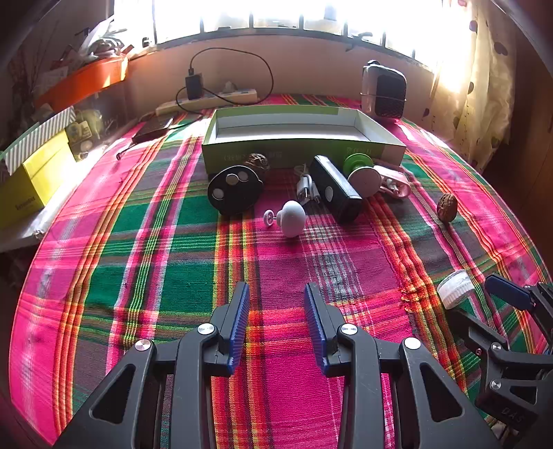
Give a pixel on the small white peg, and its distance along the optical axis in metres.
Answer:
(269, 218), 0.164 metres

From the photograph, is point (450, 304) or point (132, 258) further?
point (132, 258)

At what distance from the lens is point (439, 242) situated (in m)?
0.157

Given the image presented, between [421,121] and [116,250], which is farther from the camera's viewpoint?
[421,121]

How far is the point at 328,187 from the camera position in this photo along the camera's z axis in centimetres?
17.2

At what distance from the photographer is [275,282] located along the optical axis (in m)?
0.134

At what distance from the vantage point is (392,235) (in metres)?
0.162

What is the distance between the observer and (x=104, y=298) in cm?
11.6

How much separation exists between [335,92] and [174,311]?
0.696m

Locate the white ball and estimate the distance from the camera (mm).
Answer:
[293,218], 144 mm

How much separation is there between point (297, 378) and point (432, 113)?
0.939 m

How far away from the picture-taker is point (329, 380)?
0.300ft

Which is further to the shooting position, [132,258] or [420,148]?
[420,148]

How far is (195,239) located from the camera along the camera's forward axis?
157 millimetres

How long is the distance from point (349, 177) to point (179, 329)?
178 mm

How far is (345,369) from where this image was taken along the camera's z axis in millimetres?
64

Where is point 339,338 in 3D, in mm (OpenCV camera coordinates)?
(25, 41, 74)

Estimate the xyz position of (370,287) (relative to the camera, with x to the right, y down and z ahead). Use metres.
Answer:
(0.063, 0.035, 0.130)

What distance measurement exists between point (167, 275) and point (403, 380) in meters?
0.149

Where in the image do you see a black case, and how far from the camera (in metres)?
[334,188], 0.165 metres

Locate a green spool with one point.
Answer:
[358,162]
